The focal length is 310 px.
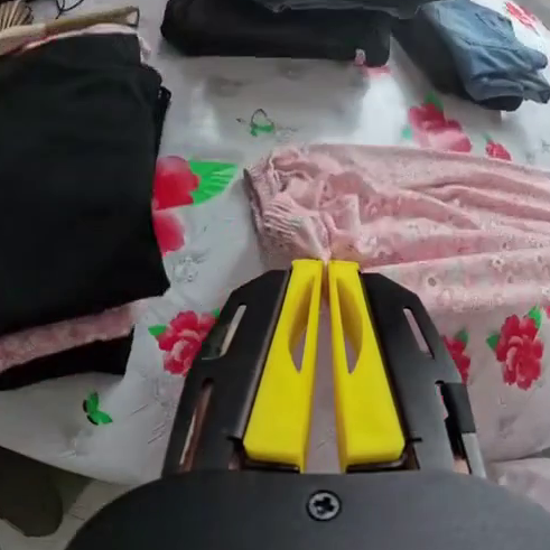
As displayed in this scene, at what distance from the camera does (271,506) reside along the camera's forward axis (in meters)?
0.05

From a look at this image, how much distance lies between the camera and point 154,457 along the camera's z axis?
0.931 feet

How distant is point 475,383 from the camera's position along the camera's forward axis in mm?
353

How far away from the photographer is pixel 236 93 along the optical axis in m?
0.41

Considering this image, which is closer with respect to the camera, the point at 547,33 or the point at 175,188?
the point at 175,188

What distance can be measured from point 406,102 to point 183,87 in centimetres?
36.7

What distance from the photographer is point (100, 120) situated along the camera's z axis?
0.647 feet

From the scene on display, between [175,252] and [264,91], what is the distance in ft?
0.88

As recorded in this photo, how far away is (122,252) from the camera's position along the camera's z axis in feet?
0.57

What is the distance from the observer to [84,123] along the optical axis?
19.3 centimetres

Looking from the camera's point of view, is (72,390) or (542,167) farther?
(542,167)

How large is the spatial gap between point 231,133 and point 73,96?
220 millimetres

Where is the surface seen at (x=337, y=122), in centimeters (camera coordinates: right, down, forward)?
(8.7, -22.5, 42.4)

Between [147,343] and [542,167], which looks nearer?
[147,343]

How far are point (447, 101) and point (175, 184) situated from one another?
20.27 inches

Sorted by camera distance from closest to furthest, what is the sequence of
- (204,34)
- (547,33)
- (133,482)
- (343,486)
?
(343,486)
(133,482)
(204,34)
(547,33)

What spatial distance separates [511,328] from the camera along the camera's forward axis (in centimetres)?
37.8

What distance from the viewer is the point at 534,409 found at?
35.6 centimetres

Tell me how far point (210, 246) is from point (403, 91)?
434 mm

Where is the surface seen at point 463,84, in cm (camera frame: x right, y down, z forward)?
(32.7, -34.7, 43.3)

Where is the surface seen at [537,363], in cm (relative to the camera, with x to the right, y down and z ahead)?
(40.5, 14.9, 37.1)

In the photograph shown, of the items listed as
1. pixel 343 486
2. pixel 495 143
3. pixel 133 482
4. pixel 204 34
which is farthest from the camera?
pixel 495 143

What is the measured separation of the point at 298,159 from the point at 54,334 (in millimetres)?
311
